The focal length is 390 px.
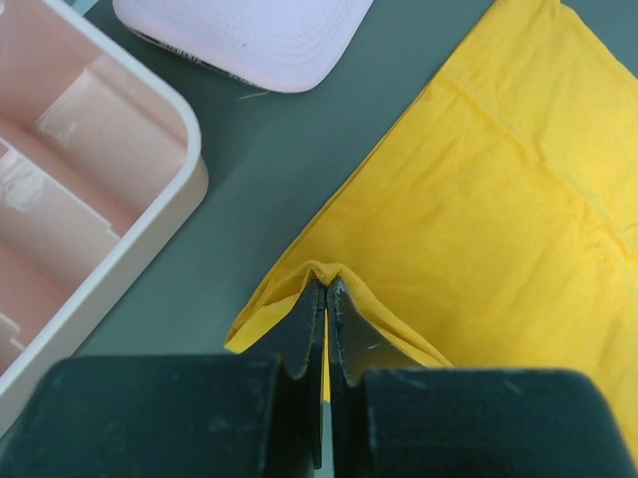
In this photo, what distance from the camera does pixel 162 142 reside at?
0.241 meters

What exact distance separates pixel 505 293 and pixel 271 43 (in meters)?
0.219

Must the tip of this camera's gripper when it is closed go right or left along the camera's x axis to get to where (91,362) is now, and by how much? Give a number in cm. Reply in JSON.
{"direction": "left", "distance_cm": 2.2}

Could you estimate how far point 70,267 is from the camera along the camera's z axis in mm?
233

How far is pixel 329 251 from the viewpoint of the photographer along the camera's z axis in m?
0.251

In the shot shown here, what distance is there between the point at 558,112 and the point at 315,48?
179mm

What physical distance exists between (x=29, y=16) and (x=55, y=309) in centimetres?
15.6

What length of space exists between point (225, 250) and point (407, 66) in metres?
0.175

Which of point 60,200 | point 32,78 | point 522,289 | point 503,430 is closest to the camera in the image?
point 503,430

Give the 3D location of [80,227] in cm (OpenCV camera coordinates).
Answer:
(-14.8, -0.7, 23.5)

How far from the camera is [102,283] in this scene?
0.164 meters

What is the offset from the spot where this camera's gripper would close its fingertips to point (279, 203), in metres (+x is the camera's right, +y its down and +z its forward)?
(-0.030, -0.042, 0.102)

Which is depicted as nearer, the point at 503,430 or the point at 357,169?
the point at 503,430

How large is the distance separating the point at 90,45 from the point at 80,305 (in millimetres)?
116

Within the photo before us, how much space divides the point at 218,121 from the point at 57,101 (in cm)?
9.8

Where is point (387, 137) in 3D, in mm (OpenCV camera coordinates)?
(42, -68, 260)

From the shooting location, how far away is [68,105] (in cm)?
23.7

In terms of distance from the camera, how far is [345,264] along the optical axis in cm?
25.2

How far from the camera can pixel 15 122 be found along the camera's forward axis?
223mm

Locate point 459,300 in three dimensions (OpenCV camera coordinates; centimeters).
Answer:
(9.0, 4.0, 25.9)

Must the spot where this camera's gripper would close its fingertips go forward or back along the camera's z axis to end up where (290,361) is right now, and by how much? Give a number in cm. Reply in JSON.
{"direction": "back", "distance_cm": 7.5}

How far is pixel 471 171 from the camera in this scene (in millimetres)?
266

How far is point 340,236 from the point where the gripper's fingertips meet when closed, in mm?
106

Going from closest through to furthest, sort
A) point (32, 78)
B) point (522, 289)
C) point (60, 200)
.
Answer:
point (32, 78) → point (60, 200) → point (522, 289)

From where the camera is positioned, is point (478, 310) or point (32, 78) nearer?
point (32, 78)

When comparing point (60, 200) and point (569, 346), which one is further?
point (569, 346)

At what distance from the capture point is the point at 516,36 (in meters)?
0.276
